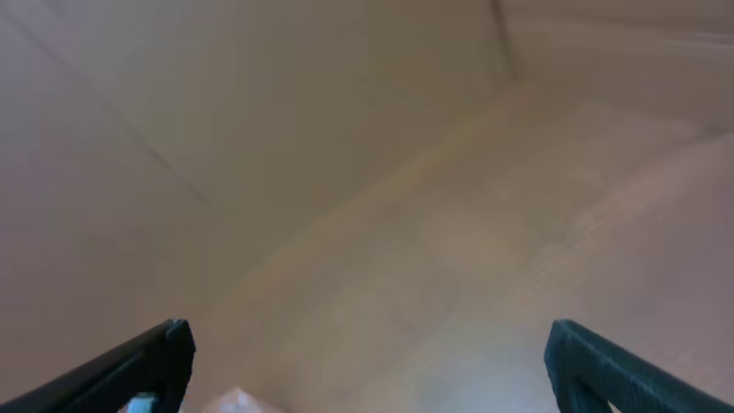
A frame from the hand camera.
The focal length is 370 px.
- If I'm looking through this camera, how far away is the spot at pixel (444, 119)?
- 79.6 centimeters
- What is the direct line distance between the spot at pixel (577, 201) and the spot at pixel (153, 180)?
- 66.5 centimeters
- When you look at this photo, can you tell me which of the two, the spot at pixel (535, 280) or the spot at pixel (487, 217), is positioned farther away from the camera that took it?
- the spot at pixel (487, 217)
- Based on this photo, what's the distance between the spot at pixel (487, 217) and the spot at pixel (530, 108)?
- 27.8 centimeters
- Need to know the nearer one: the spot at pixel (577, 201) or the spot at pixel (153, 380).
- the spot at pixel (153, 380)
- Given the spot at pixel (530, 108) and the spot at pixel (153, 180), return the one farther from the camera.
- the spot at pixel (530, 108)
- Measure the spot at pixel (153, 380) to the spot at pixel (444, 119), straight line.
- 78.1 centimeters
